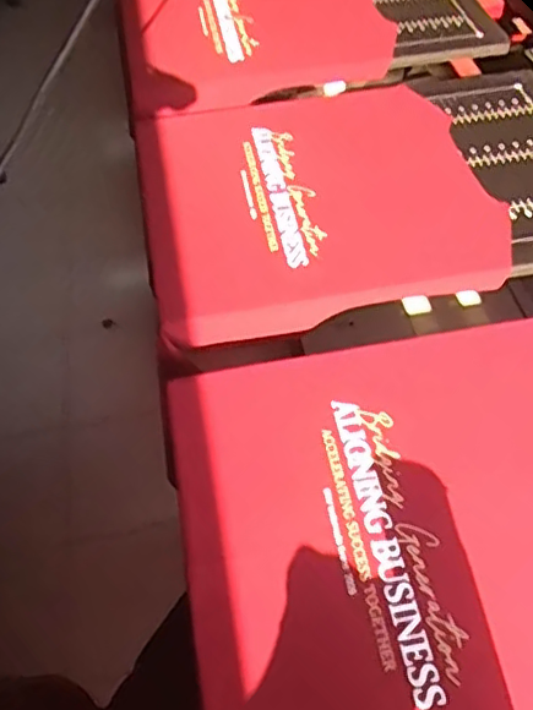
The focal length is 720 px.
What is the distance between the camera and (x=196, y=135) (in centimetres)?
103.0

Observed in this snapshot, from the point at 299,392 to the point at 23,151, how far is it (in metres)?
2.312

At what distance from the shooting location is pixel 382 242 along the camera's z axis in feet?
2.846

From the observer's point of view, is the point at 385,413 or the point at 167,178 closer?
the point at 385,413

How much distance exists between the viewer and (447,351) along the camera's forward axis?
0.742 metres

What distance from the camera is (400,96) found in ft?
3.554

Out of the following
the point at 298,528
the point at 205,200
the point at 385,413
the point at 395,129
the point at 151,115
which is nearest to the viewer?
the point at 298,528

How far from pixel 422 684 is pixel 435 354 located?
1.078 ft

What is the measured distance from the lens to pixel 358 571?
595 millimetres

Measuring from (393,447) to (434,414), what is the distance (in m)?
0.057

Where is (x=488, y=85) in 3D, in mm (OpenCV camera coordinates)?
(338, -412, 1097)

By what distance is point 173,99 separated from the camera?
117.8 centimetres

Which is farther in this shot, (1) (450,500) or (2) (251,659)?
(1) (450,500)

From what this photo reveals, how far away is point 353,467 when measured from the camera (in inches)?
26.01

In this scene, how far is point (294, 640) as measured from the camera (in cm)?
56.4

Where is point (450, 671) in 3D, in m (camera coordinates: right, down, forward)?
(0.141, 0.242, 0.541)

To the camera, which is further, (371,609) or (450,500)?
(450,500)

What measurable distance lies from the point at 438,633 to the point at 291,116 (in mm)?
790

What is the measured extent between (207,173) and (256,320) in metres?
0.243

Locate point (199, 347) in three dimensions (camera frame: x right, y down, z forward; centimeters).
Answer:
(-7.7, -0.9, 81.8)

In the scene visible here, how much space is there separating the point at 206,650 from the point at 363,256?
0.486 m

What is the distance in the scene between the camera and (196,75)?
1.157m

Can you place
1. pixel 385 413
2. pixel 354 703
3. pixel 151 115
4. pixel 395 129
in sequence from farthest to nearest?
pixel 151 115 > pixel 395 129 > pixel 385 413 > pixel 354 703
